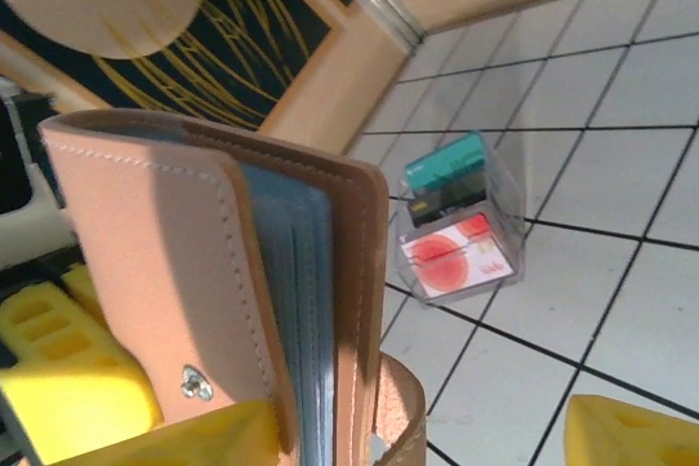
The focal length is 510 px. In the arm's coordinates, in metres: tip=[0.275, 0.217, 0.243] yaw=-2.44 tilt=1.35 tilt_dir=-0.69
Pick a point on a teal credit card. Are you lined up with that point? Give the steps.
Teal credit card: pixel (462, 156)
Where the gripper would land if it went straight down: (430, 430)
Error right in the picture ~ -0.068 m, ignoring height (the point only appears right of the landing spot because of the viewpoint)
Error up in the picture ~ 0.331 m
Picture right, in the arm's axes = (cos(yaw), sin(yaw)) = (cos(-2.44), sin(-2.44)) = (-0.764, -0.645)
Picture up, in the arm's axes = (-sin(yaw), cos(yaw)) = (0.645, -0.764)
Move = error right * picture right + error up * picture up = -0.068 * (-0.764, -0.645) + 0.331 * (0.645, -0.764) = (0.265, -0.209) m
New position = tip + move = (0.275, 0.217) + (0.265, -0.209) = (0.540, 0.008) m
Distance to move = sqrt(0.265**2 + (-0.209)**2) = 0.337 m
Lined up (within 0.02 m)? 0.337 >= 0.02, so no
